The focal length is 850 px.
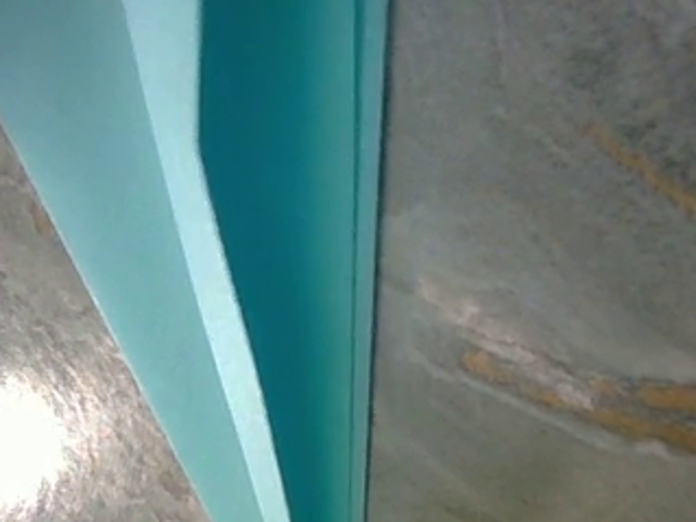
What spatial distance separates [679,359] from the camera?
0.063 metres

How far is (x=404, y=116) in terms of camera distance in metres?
0.076

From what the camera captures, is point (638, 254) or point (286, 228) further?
point (286, 228)

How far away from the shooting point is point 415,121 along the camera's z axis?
7.6 centimetres

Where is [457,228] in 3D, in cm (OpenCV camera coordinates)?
(0.9, -0.3, 7.5)

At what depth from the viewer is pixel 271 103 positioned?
85 mm

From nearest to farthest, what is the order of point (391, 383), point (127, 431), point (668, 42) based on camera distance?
point (668, 42)
point (391, 383)
point (127, 431)

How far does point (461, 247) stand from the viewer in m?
0.074

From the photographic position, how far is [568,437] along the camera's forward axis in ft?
0.231

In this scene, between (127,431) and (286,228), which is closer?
(286,228)

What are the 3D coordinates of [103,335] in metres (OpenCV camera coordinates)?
(-0.034, 0.010, 0.116)

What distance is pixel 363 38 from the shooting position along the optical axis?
0.253ft

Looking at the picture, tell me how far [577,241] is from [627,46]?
0.048ft

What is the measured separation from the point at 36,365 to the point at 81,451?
1.6 cm

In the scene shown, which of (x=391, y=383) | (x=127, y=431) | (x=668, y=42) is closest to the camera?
(x=668, y=42)

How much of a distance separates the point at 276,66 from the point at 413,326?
2.9cm

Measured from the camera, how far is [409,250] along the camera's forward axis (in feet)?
0.257

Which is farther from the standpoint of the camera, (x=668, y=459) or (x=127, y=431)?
(x=127, y=431)

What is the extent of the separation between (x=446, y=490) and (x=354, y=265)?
0.075 ft

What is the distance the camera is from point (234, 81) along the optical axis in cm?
8.9

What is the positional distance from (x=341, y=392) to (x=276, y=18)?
3.7 centimetres

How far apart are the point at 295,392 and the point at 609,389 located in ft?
0.113

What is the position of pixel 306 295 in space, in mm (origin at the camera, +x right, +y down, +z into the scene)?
(-4, 4, 86)
